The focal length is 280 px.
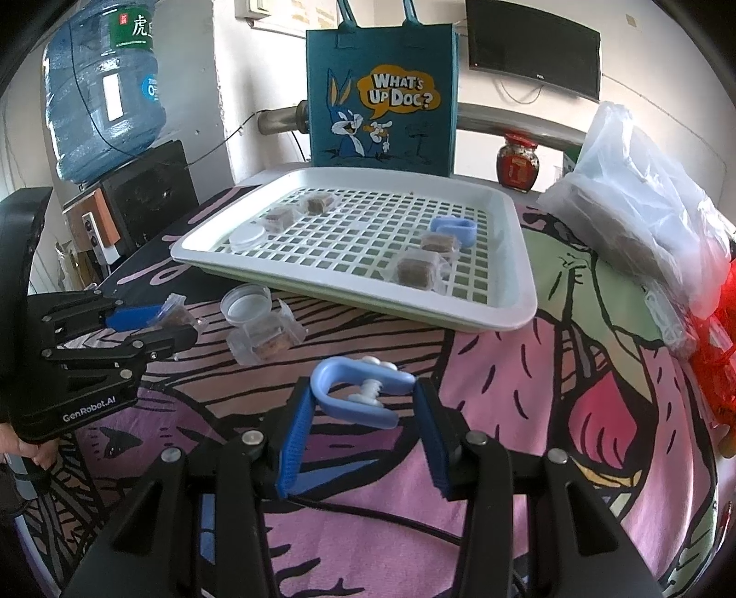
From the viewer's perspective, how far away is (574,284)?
216mm

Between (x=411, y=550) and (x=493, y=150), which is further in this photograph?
(x=493, y=150)

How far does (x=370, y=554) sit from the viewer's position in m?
0.090

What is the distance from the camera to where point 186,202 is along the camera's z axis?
1.552 ft

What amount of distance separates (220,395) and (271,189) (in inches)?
11.29

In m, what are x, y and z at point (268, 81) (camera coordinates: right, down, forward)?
(-0.226, -0.545, 0.477)

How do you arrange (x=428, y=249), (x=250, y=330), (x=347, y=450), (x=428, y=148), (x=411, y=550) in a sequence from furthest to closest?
(x=428, y=148), (x=428, y=249), (x=250, y=330), (x=347, y=450), (x=411, y=550)

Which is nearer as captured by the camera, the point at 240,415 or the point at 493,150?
the point at 240,415

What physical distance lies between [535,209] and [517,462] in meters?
0.392

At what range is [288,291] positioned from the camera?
0.223 metres

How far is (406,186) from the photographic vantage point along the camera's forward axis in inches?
13.50

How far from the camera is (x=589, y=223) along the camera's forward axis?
0.839 feet

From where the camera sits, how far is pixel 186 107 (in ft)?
1.275

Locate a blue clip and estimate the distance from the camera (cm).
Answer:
[347, 410], 10.4 cm

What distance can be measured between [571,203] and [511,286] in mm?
239

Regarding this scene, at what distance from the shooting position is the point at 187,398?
0.492ft

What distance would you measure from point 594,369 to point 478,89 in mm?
1549

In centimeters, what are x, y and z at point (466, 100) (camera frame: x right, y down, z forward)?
(53.5, -110.4, 110.6)
